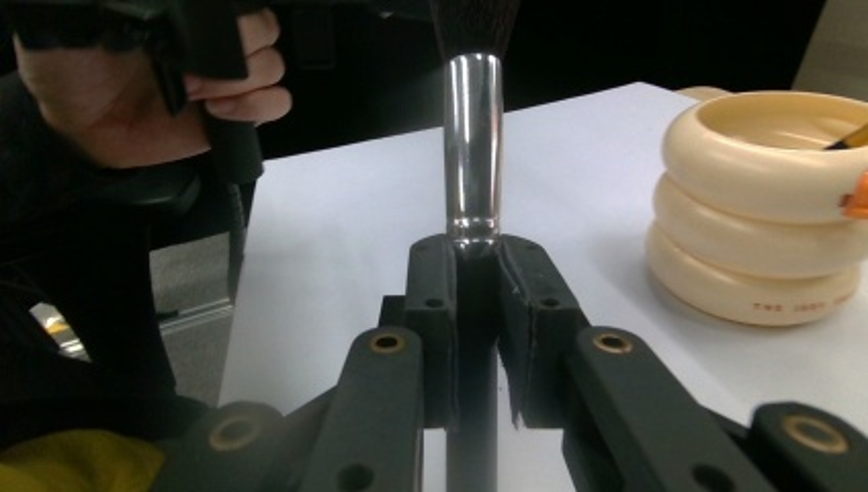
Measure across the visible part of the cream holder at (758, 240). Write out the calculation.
Real span ≈ 12.6 cm
Edges: (757, 93), (757, 322)
Span in pixels = 322 − 93 = 229 px
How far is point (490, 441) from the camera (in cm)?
8.8
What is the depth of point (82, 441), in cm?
28.7
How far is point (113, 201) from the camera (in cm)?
32.8
